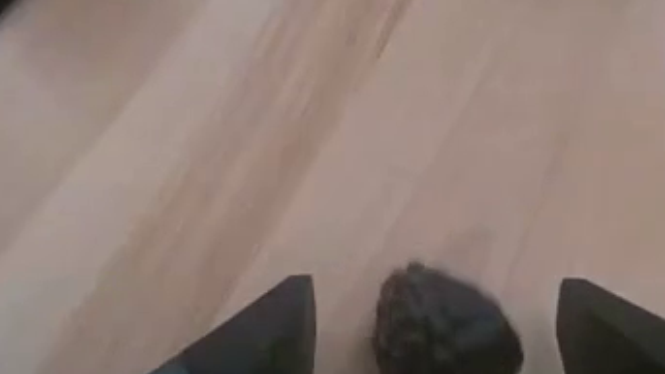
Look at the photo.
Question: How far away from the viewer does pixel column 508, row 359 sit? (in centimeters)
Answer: 9.8 cm

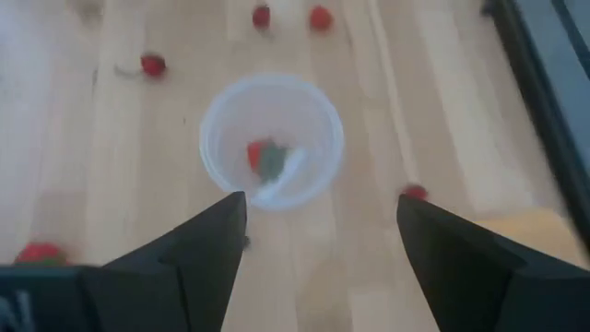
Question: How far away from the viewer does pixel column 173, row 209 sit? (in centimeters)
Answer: 29.0 cm

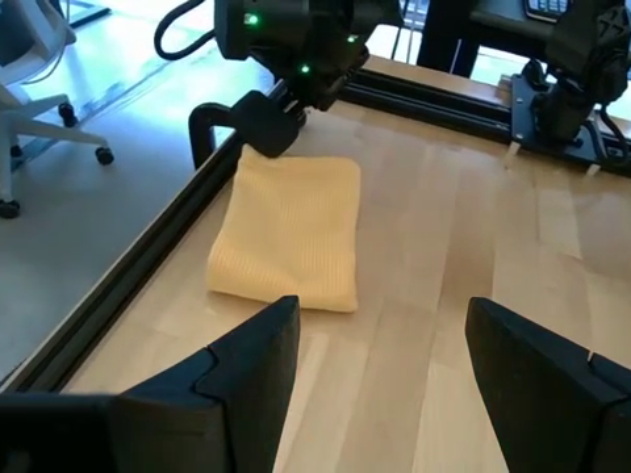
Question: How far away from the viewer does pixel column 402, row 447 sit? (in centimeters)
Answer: 28.9 cm

